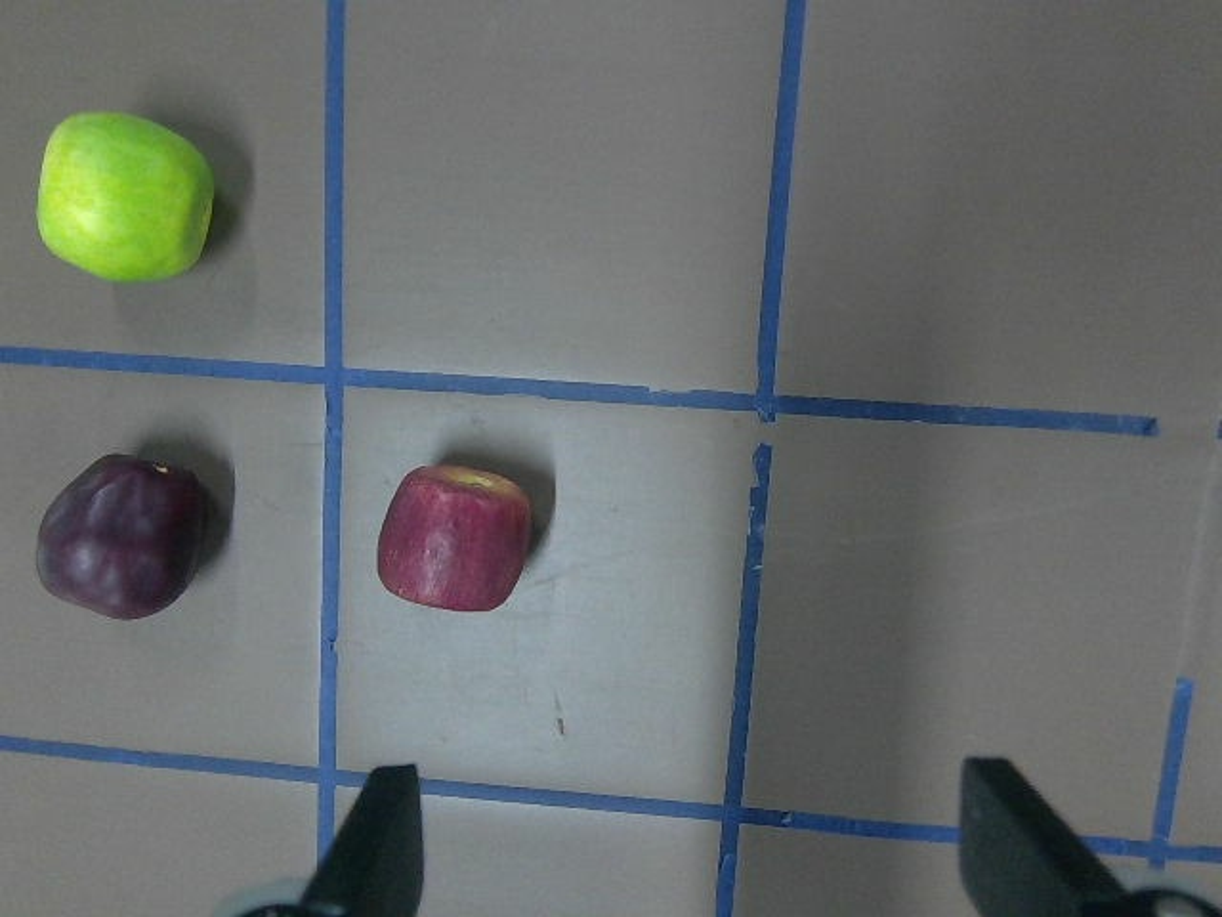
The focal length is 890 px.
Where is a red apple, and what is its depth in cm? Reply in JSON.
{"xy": [455, 541], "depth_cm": 43.1}
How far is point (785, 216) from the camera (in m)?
0.465
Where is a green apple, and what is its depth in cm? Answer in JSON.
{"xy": [125, 197], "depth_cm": 41.9}
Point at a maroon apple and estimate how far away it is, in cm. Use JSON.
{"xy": [121, 537], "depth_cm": 45.3}
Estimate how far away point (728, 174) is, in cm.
46.4
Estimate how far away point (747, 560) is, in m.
0.493
